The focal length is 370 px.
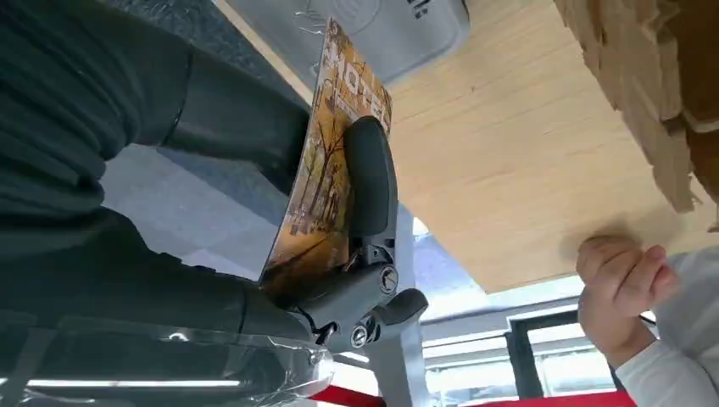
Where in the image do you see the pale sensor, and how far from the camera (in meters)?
(373, 30), 0.187 meters

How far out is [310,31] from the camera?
0.194 metres

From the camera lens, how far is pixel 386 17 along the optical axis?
181mm

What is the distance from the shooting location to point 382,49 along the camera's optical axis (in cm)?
19.5

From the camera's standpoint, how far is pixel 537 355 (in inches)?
122.66

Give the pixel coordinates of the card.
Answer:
(326,161)

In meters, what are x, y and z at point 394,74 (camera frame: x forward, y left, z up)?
(0.207, -0.020, 0.075)

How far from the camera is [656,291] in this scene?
0.391 meters

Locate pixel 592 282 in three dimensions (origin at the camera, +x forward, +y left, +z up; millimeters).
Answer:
(419, -267, -88)

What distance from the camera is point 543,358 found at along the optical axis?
3090 millimetres

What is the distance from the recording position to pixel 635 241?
1.417 feet

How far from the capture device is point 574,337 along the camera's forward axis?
3.000 meters
